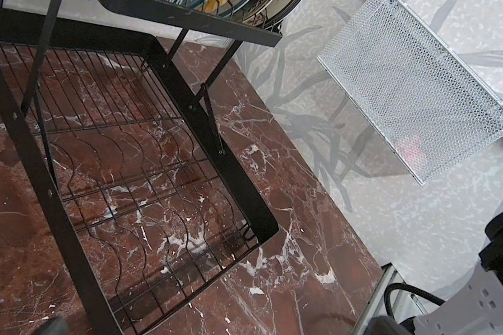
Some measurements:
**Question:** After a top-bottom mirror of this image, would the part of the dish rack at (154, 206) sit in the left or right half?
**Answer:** left

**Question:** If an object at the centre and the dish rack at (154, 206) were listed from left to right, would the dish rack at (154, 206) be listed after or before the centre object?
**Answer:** before

